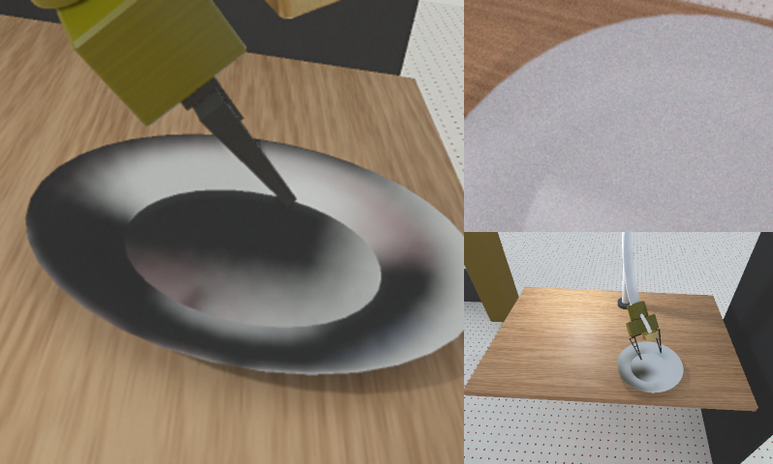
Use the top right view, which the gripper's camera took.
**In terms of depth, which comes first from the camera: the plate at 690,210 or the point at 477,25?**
the plate at 690,210

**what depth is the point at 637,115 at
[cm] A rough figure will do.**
approx. 18 centimetres

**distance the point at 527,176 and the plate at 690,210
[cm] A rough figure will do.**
approx. 9 centimetres

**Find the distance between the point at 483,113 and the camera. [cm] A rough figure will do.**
approx. 19 centimetres

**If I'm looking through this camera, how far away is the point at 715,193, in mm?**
approx. 149 millimetres

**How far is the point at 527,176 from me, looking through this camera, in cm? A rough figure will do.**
approx. 17 centimetres

